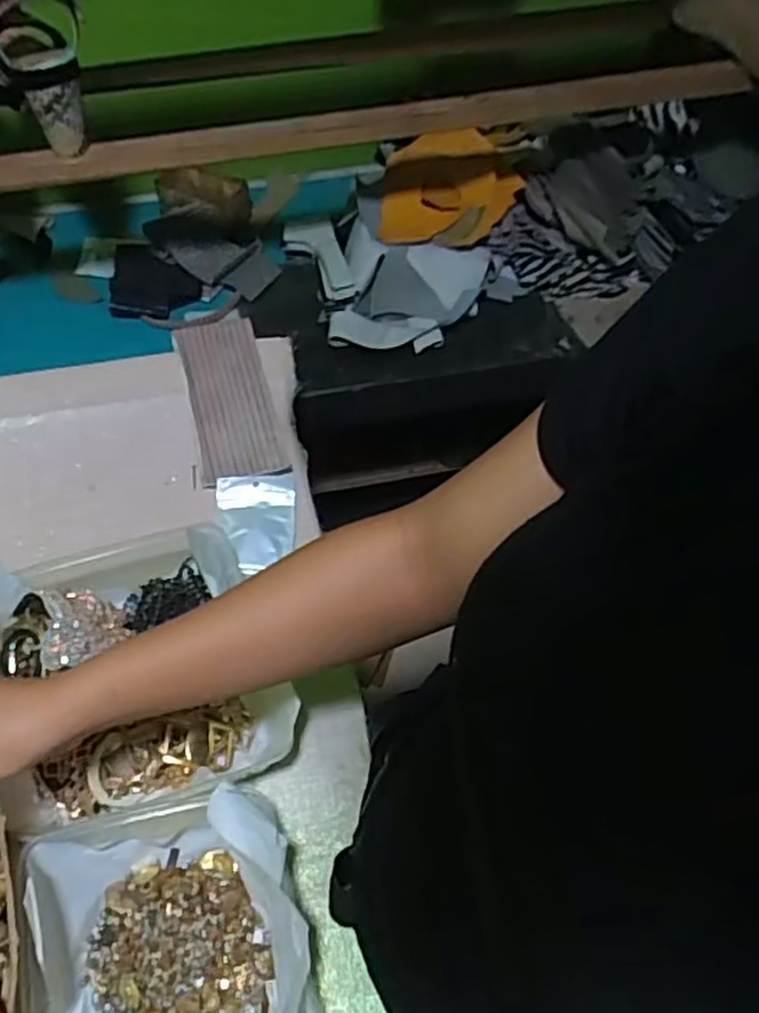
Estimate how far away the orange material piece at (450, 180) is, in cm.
95.7
